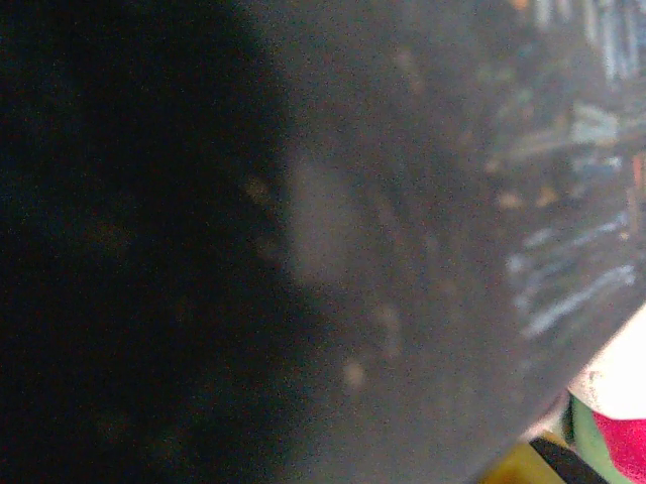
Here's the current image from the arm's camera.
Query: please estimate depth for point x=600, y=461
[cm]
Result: 22.1
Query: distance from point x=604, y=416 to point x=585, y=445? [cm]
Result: 3.9
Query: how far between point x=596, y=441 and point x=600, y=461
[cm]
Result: 1.2
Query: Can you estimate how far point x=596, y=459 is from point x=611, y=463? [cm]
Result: 1.5
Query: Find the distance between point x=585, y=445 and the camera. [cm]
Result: 23.1
